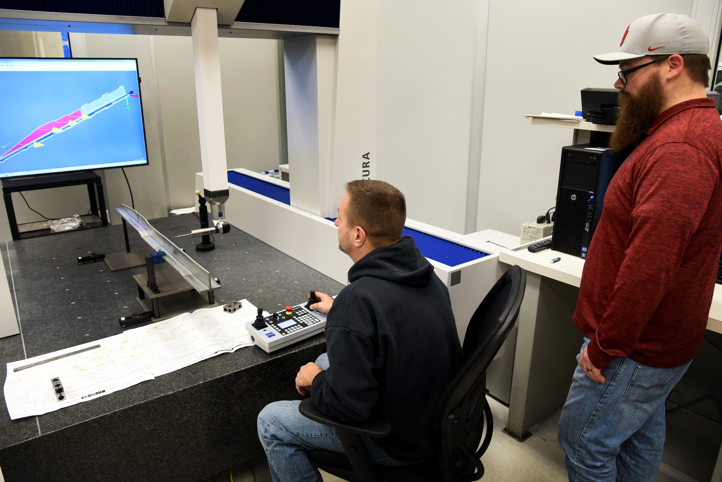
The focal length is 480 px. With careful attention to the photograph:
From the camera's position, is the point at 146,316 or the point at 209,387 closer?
the point at 209,387

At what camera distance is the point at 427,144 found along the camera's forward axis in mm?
3467

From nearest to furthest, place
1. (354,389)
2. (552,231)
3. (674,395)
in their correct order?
(354,389) → (552,231) → (674,395)

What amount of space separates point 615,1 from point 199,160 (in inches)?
96.3

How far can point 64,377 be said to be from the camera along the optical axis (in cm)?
128

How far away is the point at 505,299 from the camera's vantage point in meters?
1.07

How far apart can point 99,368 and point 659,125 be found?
5.11 feet

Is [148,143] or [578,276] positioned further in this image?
[148,143]

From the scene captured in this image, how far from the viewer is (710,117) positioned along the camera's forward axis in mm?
1036

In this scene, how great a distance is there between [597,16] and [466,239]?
147 centimetres

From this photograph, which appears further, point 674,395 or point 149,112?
point 149,112

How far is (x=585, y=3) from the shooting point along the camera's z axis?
2480 mm

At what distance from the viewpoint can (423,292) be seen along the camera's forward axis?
1.09 meters

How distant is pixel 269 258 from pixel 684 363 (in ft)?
5.11

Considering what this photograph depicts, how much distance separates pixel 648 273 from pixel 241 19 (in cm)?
147

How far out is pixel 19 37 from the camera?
95.0 inches

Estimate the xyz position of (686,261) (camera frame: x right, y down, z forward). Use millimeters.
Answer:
(721, 45, 1057)

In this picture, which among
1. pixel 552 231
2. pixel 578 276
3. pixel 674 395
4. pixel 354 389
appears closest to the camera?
pixel 354 389

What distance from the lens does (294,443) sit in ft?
3.91

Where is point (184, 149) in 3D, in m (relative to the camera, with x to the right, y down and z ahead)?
(-1.07, -0.55, 2.88)

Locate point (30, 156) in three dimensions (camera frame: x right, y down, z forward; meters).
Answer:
(-1.54, -0.39, 2.23)

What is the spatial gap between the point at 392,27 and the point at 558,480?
3011 millimetres

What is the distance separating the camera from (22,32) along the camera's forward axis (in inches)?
95.2
